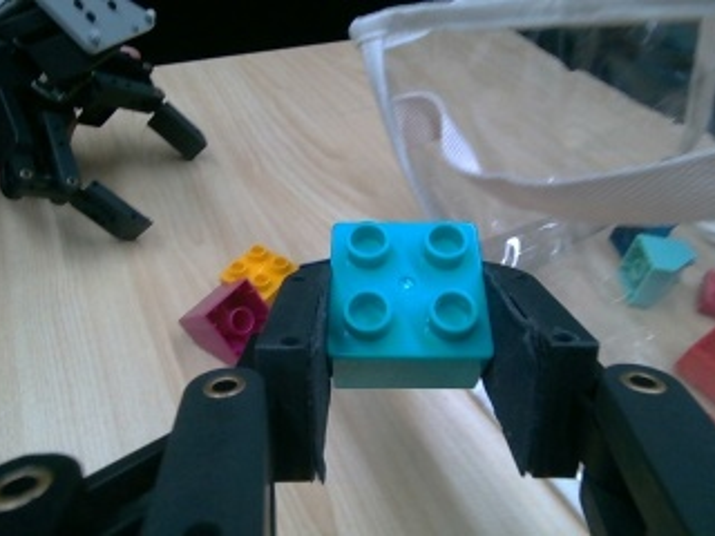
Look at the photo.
For the spot at [682, 190] and the spot at [564, 443], how much farther from the camera is the first? Roughly is fine.
61 mm.
For the spot at [483, 85] and the spot at [713, 184], how much farther from the camera is the first? Roughly is fine.
80 mm.
For the spot at [340, 208] and the spot at [416, 126], how much farther from the camera is the first? Roughly is fine.
117 mm.
Give the 3D distance separating the spot at [682, 190] and the turquoise brick near [405, 304]. Roughly is fine.
95 mm.
Give the depth of the turquoise brick near [405, 304] relative to the camera. Roughly is fine.
98 mm.
Where along the depth axis is the spot at [597, 219], counting from the camera? Roughly is fine.
161 mm.
How far apart, point to point, are the spot at [483, 85] and the spot at [564, 443]? Roughly is fine.
174 mm.
